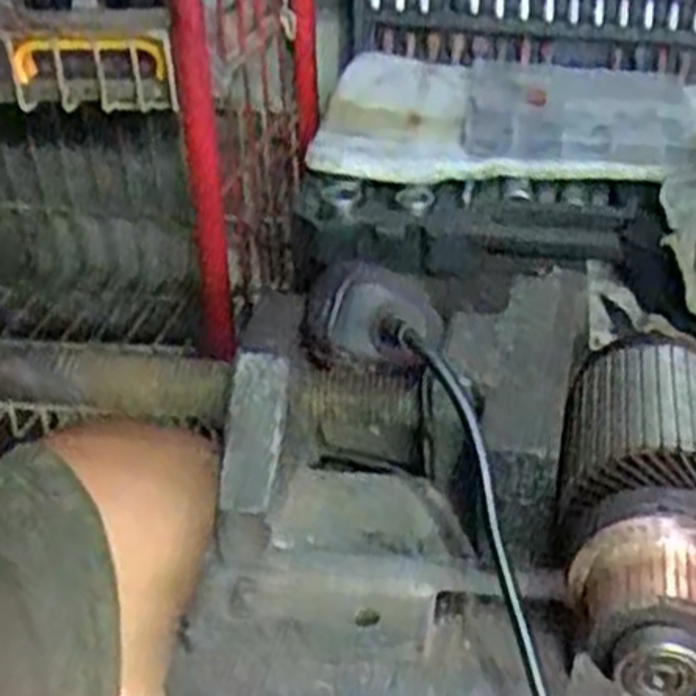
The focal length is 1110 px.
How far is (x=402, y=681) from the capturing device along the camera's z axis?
440 millimetres

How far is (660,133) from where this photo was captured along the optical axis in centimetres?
76.1

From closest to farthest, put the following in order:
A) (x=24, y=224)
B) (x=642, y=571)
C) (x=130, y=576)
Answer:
(x=642, y=571), (x=130, y=576), (x=24, y=224)

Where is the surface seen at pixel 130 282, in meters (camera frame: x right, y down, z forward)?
(-0.208, -0.062, 1.136)

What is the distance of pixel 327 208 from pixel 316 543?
0.33 m

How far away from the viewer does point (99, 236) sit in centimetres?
112.1

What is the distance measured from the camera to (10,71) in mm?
745

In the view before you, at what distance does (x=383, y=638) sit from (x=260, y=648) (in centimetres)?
4.9

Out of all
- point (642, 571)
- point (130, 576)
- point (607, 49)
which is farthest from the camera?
point (607, 49)

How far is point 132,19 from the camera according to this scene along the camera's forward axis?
2.388 ft

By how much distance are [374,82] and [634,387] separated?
51.8cm

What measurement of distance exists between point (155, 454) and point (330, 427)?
83 millimetres

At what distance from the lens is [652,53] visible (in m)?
0.90

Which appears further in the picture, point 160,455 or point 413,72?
point 413,72

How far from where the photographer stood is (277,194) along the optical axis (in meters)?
1.06

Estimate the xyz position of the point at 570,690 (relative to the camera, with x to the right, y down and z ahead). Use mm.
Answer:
(88, 137, 430)

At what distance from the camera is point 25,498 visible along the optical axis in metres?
0.52

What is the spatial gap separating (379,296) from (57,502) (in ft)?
0.62

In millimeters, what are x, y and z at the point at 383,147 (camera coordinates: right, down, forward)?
(26, -134, 764)

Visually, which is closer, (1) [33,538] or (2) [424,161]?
(1) [33,538]

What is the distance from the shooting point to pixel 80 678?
0.49 meters

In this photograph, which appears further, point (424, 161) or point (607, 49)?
point (607, 49)

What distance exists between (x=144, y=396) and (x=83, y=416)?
35 millimetres
